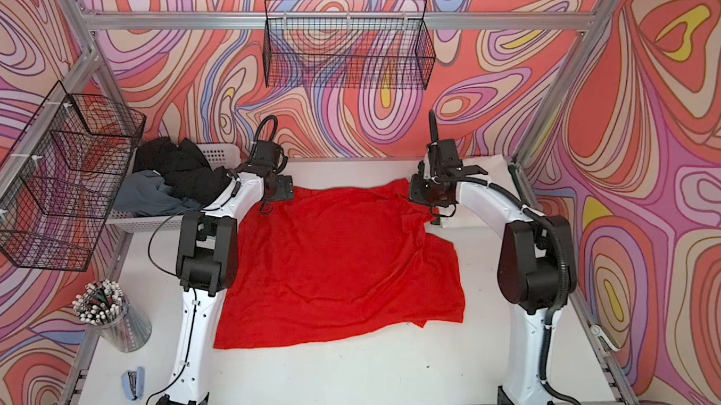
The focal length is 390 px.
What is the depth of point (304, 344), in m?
0.864
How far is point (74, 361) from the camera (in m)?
0.892
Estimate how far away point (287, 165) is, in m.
1.029
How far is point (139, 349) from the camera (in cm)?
86.0
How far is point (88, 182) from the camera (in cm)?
95.5
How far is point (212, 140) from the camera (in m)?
1.230
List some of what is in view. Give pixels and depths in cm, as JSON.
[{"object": "blue stapler", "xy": [134, 381], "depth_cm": 79.9}, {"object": "grey garment in basket", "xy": [141, 194], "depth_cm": 101.3}, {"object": "black garment in basket", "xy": [187, 168], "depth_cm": 107.9}]
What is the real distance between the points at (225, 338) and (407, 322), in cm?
41.7
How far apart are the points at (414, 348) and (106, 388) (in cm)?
65.6
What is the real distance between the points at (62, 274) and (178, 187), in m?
0.319
